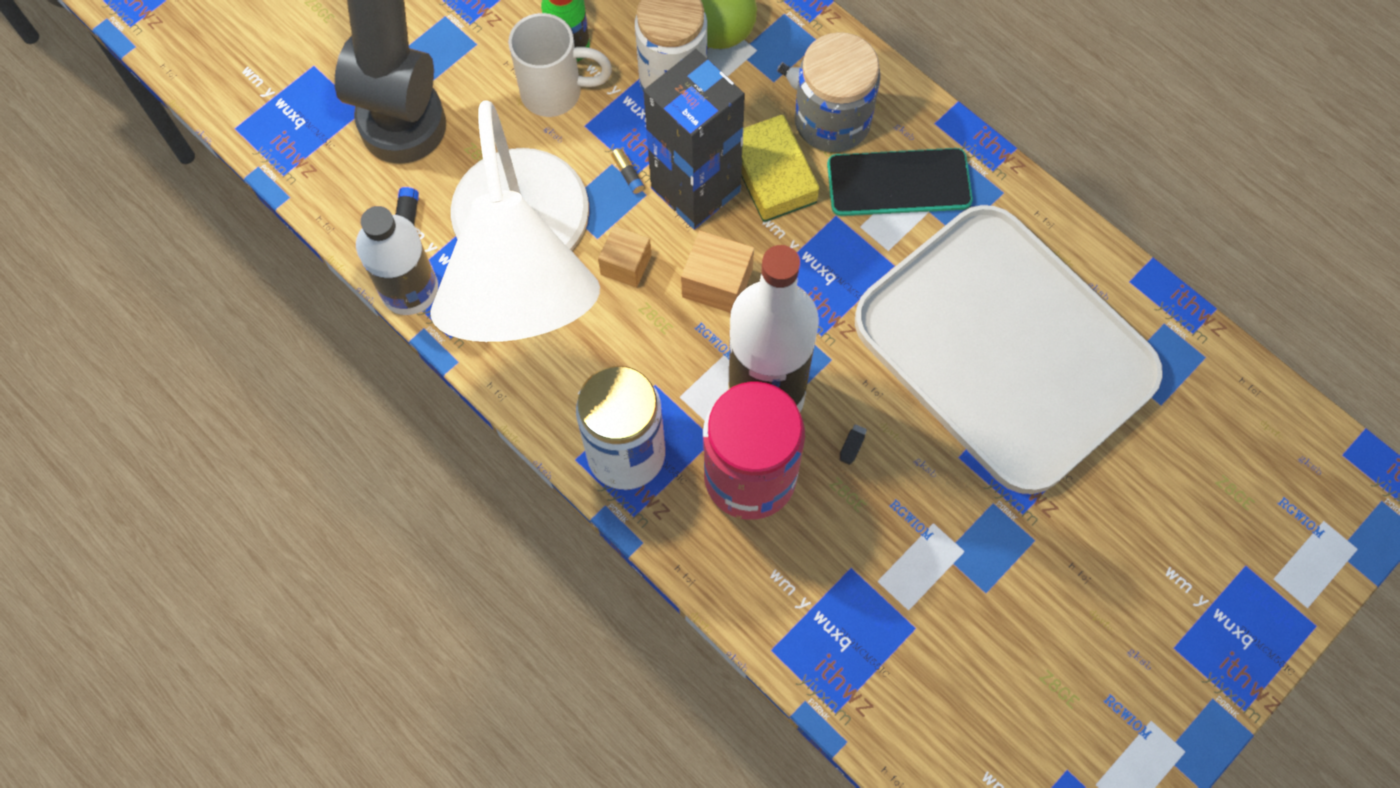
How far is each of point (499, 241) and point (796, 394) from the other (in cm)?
33.3

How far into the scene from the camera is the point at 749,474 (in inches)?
48.06

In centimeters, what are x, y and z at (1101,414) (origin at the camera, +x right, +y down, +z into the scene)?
(39.3, 2.0, 138.3)

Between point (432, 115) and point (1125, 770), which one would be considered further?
point (432, 115)

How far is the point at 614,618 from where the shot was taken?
2.079 meters

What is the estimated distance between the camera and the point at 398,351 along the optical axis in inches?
87.74

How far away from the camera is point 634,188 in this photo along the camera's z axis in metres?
1.462

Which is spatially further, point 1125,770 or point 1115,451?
point 1115,451

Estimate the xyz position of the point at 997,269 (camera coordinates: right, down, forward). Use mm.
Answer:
(303, -127, 1438)

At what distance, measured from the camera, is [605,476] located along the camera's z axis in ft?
4.365

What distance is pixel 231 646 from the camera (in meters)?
2.068

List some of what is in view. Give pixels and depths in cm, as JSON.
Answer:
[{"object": "tray", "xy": [1007, 348], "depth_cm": 140.8}]

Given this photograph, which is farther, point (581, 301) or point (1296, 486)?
point (1296, 486)

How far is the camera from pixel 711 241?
1398mm

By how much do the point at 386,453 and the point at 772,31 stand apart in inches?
38.29

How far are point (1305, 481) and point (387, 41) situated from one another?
978 millimetres

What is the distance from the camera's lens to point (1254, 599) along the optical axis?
1322 mm

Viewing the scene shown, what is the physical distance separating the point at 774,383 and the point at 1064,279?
36.6cm
